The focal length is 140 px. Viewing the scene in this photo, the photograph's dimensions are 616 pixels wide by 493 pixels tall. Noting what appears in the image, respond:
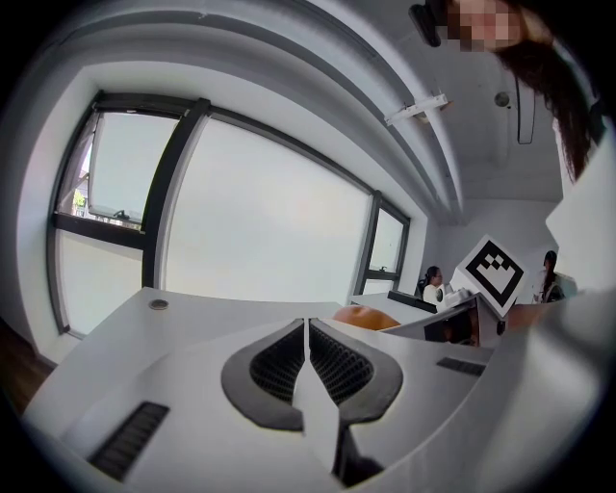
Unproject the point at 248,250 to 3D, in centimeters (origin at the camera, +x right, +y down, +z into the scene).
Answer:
(-38.2, 2.6, 88.7)

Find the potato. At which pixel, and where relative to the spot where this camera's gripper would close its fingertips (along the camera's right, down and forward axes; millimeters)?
[366,317], offset (50, 18, 23)

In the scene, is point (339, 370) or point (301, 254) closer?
point (339, 370)

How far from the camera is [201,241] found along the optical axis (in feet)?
2.416

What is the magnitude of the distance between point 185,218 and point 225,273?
41.1cm

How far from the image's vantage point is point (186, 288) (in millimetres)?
707

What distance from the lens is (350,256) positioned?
1.369 meters

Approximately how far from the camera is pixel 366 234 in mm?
1401

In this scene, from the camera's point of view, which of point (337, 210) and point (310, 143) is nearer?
point (310, 143)

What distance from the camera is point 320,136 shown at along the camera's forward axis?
2.667 feet

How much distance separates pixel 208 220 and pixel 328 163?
0.947m

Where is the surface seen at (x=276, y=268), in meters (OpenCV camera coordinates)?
(-0.224, 0.150, 0.998)

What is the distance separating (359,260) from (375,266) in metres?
0.341

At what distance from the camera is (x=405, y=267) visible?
5.847ft

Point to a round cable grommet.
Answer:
[159, 304]

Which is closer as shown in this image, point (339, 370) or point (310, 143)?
point (339, 370)

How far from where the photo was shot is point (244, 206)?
2.769 feet

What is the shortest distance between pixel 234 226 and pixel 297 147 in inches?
27.47

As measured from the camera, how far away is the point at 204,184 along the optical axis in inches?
27.72
